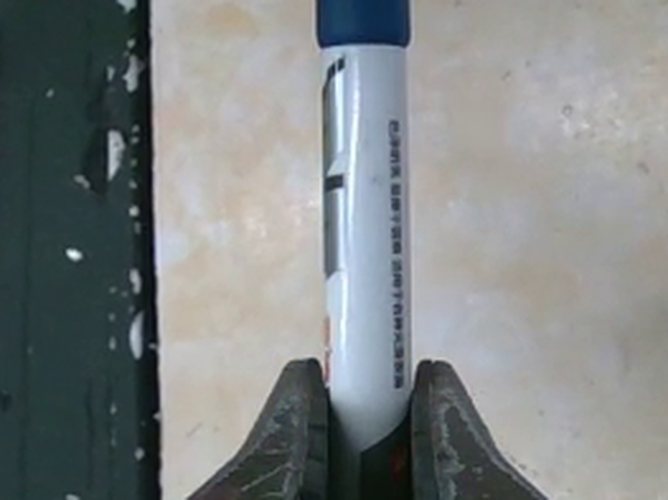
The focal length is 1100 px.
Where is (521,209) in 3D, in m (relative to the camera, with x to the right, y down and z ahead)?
(0.052, -0.011, 0.302)

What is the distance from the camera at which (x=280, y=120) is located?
0.346 m

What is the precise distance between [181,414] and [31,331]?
0.063 metres

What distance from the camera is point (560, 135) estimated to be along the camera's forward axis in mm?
305

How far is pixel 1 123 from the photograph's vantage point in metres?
0.390

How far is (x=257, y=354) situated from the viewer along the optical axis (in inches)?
12.63

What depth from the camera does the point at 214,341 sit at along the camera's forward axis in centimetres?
32.8

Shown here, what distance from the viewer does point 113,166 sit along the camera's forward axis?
0.365 meters

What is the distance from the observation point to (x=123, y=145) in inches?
14.44

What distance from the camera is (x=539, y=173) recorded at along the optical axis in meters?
0.303

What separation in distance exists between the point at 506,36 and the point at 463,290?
0.079 metres

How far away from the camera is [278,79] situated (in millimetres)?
352

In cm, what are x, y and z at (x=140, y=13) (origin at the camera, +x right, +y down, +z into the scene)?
(-6.7, -8.2, 38.7)

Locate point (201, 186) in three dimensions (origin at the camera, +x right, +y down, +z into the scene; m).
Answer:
(-0.041, -0.020, 0.349)

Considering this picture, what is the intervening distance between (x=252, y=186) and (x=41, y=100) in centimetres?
9.4
